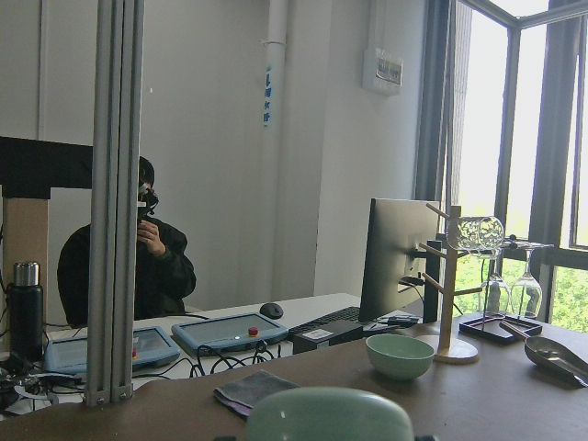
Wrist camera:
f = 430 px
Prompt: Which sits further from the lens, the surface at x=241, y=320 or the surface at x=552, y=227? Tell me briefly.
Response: The surface at x=552, y=227 lies farther out.

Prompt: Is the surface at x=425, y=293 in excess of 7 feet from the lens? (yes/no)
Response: no

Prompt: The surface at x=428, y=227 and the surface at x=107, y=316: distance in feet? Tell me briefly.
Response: Around 3.4 feet.

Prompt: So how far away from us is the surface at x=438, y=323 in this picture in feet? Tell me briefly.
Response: 3.9 feet, roughly.

